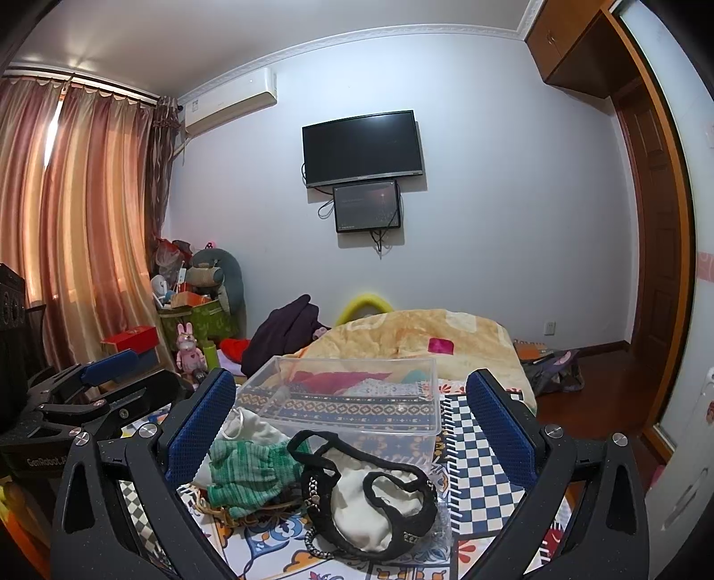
The spot at (x=202, y=446) and the spot at (x=438, y=257): which one is nearer to the camera? Tell me briefly. Answer: It looks like the spot at (x=202, y=446) is nearer.
Distance of the spot at (x=202, y=446) relative to the spot at (x=438, y=257)? Tell me briefly. Answer: That's roughly 169.8 centimetres.
Less than 74 centimetres between the lens and the spot at (x=292, y=227)? Return a boolean. Answer: False
What's the range from the camera to the spot at (x=348, y=352)? Tell me briefly. Answer: Estimated at 93.0 centimetres.
Camera-to-spot at (x=161, y=249) range? Tell me briefly. Answer: Close to 180.0 centimetres.
Verify: the spot at (x=417, y=381) has smaller depth from the camera than the spot at (x=496, y=408). Return a boolean. Answer: False
How far apart, point to point, are the spot at (x=292, y=227) and the spot at (x=496, y=408)? Tell me briefly. Answer: Looks like 184.1 centimetres.
